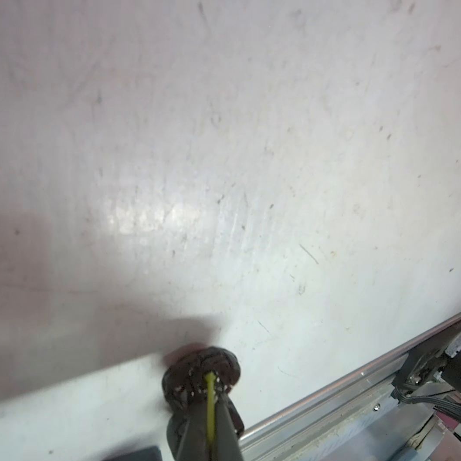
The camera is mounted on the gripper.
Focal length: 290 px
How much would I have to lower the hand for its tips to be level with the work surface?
The tips are 0.028 m up.
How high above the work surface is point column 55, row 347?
It's 0.000 m up.
